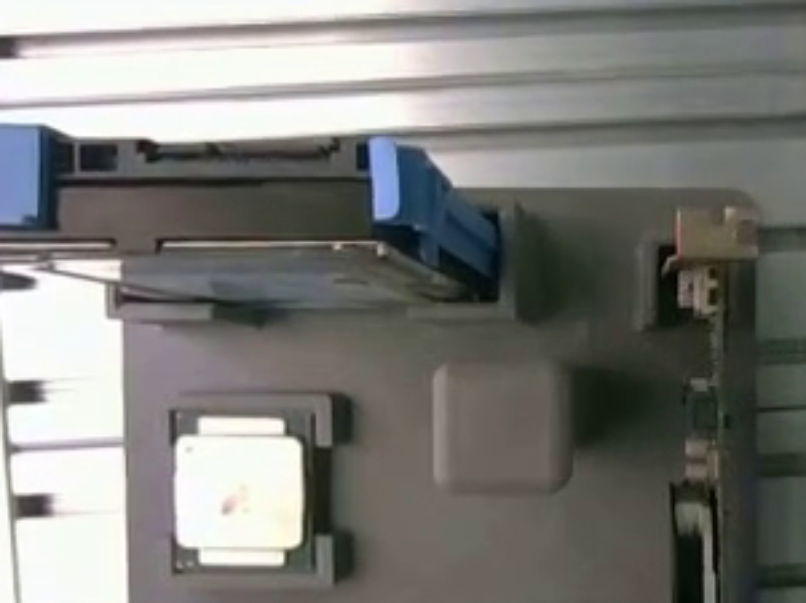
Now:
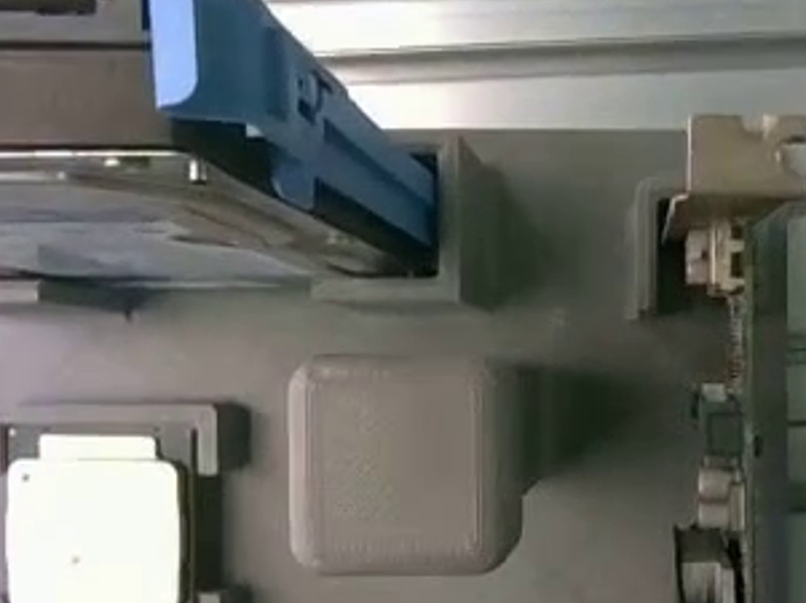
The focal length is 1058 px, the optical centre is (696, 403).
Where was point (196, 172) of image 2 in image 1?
[381, 251]
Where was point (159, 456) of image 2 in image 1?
[287, 433]
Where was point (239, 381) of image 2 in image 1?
[346, 378]
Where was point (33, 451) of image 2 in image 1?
[194, 429]
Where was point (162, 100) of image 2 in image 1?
[377, 216]
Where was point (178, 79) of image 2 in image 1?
[388, 205]
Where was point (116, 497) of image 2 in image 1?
[256, 463]
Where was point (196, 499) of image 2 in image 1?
[314, 466]
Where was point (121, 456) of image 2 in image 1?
[260, 433]
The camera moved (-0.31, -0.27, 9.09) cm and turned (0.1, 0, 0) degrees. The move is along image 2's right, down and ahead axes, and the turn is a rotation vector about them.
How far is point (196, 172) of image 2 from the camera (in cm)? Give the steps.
In image 1: (381, 251)
Lens distortion: small
Without the rotation = (381, 251) rotated by (-0.1, 0, 0) degrees = (381, 253)
Parallax in x = 381 - 196 = 185 px
Pixels from centre = 381 - 696 = -315 px
Depth = (focal length * move right - pixels from centre * move ahead) / parallax = (1058 * (-0.31) - (-315) * 9.09) / 185 = (-327.98 - (-2863.35)) / 185 = 2535.37 / 185 = 13.7 cm
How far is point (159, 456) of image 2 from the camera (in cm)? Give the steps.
In image 1: (287, 433)
Lens distortion: small
Without the rotation = (287, 433) rotated by (-0.1, 0, 0) degrees = (287, 435)
Parallax in x = 287 - 159 = 128 px
Pixels from centre = 287 - 696 = -409 px
Depth = (focal length * move right - pixels from centre * move ahead) / parallax = (1058 * (-0.31) - (-409) * 9.09) / 128 = (-327.98 - (-3717.81)) / 128 = 3389.83 / 128 = 26.5 cm
